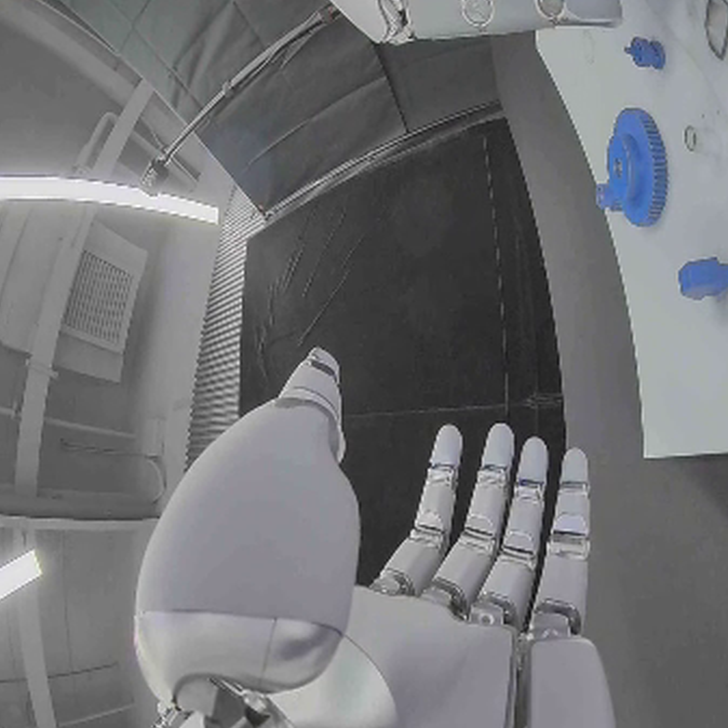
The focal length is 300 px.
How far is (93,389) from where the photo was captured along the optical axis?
1.638 m

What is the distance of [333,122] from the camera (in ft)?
3.878

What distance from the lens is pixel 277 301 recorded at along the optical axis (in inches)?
50.81

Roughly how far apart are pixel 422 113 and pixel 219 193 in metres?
1.588

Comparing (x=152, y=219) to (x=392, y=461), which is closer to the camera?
(x=392, y=461)

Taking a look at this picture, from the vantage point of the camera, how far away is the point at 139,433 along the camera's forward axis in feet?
6.384

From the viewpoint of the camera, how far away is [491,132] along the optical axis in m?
0.851

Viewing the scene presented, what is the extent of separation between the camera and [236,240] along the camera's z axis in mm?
1651

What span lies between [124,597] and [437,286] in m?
2.518

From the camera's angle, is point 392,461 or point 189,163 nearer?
point 392,461

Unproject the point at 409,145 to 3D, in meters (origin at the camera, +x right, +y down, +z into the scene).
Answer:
(0.179, -0.703, 1.075)

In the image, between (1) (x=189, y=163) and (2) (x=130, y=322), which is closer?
(2) (x=130, y=322)

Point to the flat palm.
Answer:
(463, 640)

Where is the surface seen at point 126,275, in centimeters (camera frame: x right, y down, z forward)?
(-177.8, -60.9, 179.3)

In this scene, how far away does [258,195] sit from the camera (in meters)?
1.449

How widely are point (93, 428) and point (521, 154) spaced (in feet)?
8.626

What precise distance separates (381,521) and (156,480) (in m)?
1.866

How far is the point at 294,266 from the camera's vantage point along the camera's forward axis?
1.257m
